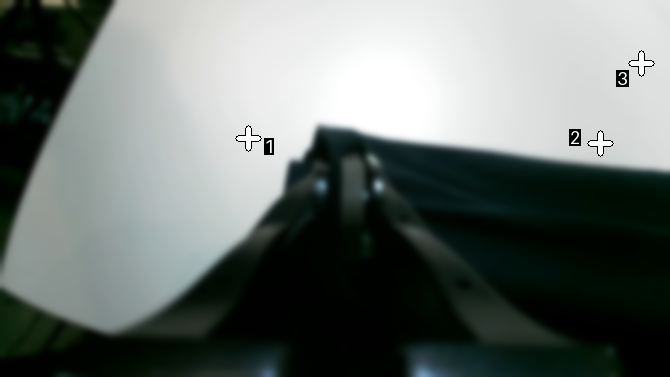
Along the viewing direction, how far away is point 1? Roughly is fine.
Estimated at 24 cm.
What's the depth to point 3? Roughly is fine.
Close to 25 cm.
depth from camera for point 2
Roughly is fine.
It's roughly 23 cm from the lens.
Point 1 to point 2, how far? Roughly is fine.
About 29 cm, straight-line.
